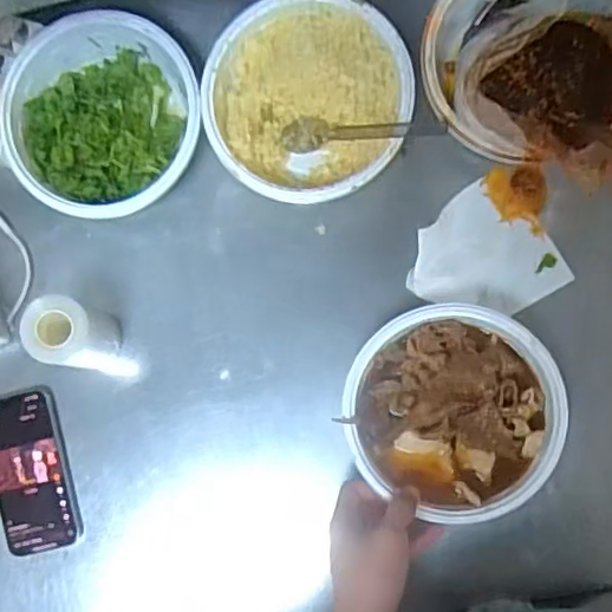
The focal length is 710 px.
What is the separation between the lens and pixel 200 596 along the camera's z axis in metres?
0.615

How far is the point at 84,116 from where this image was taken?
2.147 ft

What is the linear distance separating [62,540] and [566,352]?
0.476 m

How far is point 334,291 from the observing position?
2.131 feet

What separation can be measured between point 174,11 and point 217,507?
45.9 centimetres

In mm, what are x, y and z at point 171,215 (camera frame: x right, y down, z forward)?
(-120, -76, 647)

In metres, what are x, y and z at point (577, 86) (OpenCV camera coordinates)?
(0.212, -0.167, 0.597)

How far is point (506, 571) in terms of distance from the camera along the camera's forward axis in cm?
58.3

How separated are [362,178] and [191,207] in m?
0.156

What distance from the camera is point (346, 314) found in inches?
25.56

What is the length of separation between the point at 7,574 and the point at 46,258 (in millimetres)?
296

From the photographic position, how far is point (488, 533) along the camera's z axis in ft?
1.919

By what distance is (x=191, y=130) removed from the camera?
618mm

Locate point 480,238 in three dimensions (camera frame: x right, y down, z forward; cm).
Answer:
(14.9, -5.4, 63.2)

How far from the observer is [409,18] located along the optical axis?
0.709m

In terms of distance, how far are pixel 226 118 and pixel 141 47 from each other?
10.6cm

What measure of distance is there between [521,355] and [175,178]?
0.329 meters

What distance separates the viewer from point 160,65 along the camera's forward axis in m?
0.656
